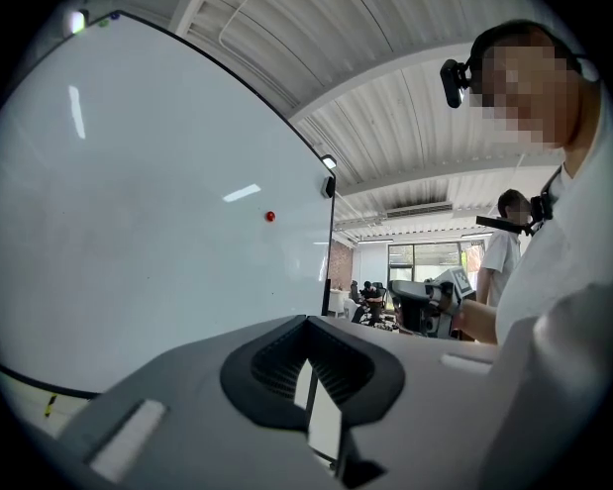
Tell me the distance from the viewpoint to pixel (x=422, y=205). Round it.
2.5 meters
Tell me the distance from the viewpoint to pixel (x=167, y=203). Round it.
0.2 meters
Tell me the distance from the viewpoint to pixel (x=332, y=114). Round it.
1.3 meters
